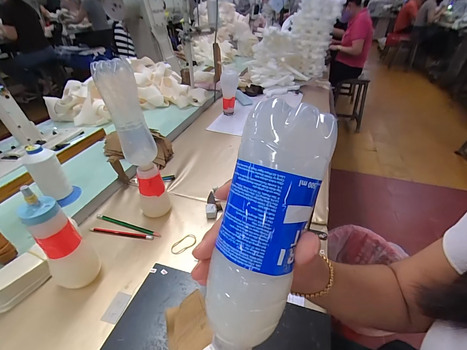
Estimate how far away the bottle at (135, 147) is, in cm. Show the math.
Edges: (108, 59), (160, 216)
True span parallel to the image plane ≈ 32.9 cm
Span in the image = √((160 - 108)² + (216 - 59)²) = 165 px
Focal length ≈ 240 px
Depth = focal length × true span / span in the image = 240 × 32.9 / 165 = 47.9 cm
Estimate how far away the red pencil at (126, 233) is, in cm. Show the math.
Edges: (90, 229), (154, 238)
True span parallel to the image plane ≈ 13.8 cm
Span in the image = √((154 - 90)² + (238 - 229)²) = 65 px
Depth = focal length × true span / span in the image = 240 × 13.8 / 65 = 51.0 cm
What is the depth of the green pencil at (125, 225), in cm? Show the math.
Edges: (97, 215), (160, 235)
True span parallel to the image plane ≈ 14.7 cm
Span in the image = √((160 - 97)² + (235 - 215)²) = 66 px
Depth = focal length × true span / span in the image = 240 × 14.7 / 66 = 53.5 cm
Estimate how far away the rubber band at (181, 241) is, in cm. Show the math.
Edges: (171, 253), (195, 237)
True span parallel to the image plane ≈ 6.0 cm
Span in the image = √((195 - 171)² + (253 - 237)²) = 29 px
Depth = focal length × true span / span in the image = 240 × 6.0 / 29 = 49.7 cm
